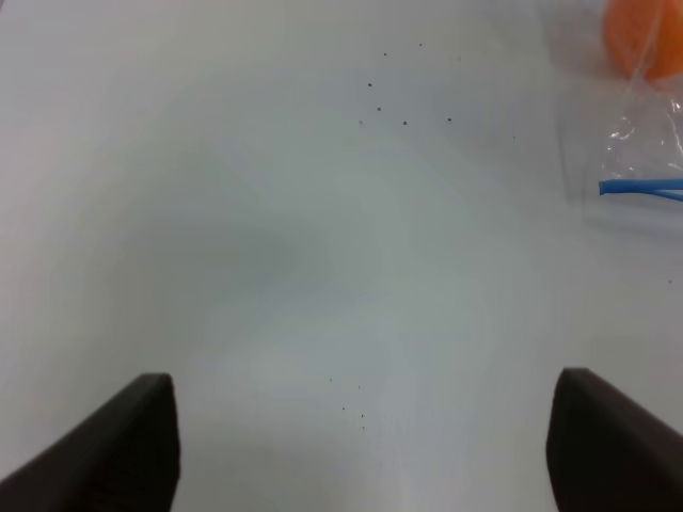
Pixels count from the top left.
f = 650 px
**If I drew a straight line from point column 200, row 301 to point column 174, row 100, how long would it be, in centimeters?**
16 centimeters

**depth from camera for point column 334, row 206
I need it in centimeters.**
44 centimeters

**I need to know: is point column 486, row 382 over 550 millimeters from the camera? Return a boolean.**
false

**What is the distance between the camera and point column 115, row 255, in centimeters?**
41 centimeters

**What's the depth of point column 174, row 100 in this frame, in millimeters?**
468 millimeters

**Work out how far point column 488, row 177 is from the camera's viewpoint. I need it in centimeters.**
46 centimeters

